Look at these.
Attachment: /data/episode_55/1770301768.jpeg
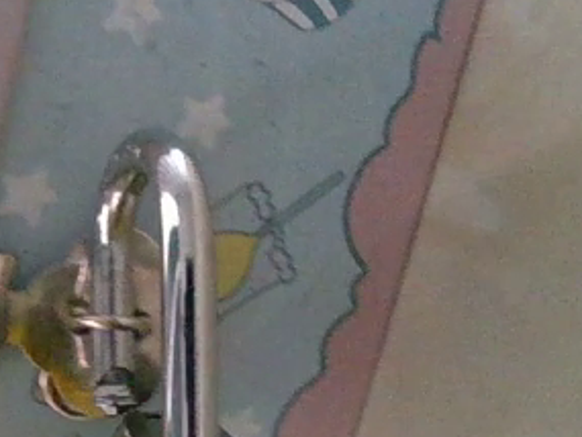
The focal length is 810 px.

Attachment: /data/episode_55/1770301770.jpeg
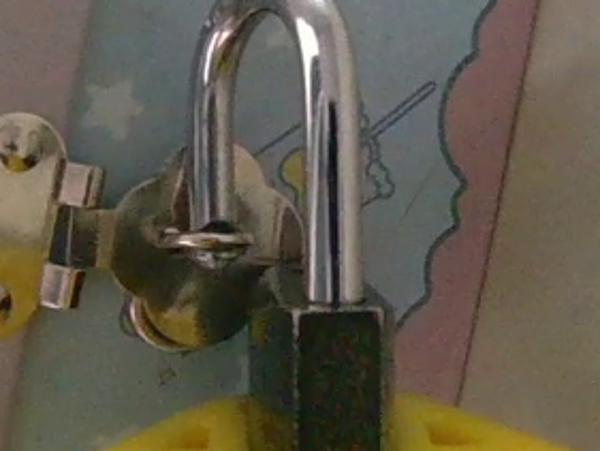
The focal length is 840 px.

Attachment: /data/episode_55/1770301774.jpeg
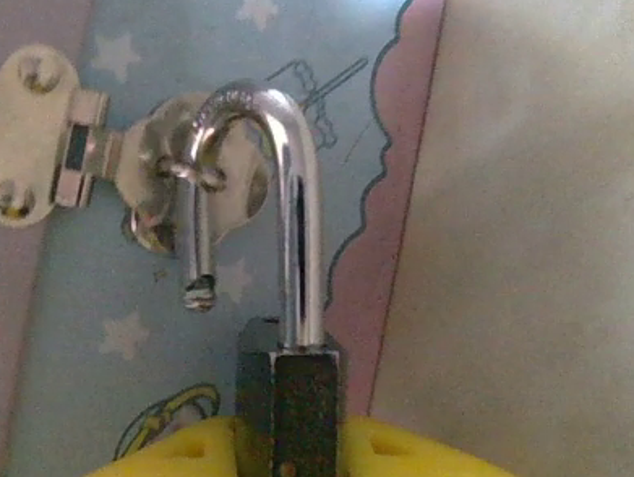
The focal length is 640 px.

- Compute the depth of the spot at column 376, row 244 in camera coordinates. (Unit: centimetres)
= 11.2
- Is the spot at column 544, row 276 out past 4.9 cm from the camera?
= yes
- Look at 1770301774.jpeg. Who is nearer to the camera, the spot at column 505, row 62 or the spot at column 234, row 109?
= spot at column 234, row 109
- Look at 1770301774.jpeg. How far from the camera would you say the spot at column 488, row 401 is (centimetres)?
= 9.4
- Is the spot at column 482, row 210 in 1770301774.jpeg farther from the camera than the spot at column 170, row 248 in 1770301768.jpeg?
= yes
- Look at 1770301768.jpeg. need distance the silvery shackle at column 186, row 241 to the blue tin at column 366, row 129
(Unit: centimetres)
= 4.1
